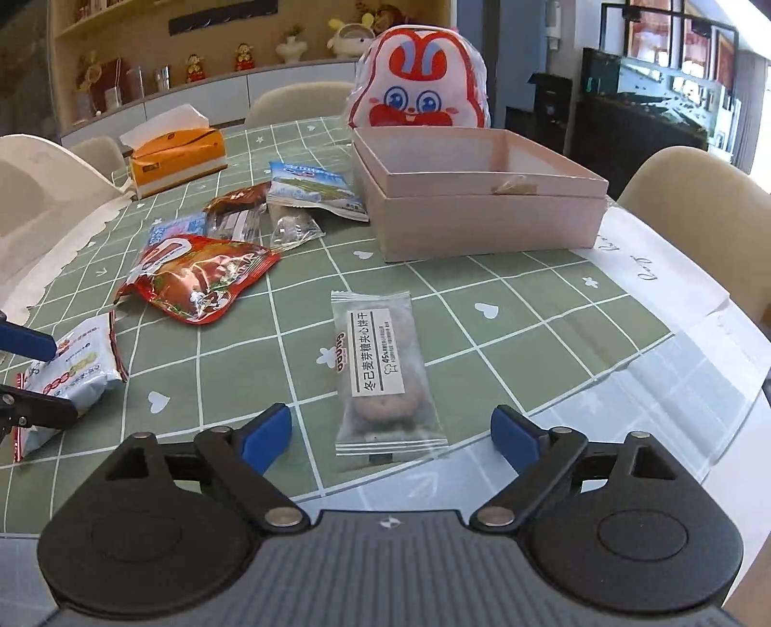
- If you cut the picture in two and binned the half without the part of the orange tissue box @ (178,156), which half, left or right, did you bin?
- right
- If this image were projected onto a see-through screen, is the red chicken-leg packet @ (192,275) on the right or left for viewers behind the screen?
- right
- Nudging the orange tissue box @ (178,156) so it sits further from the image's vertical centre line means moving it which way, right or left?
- left
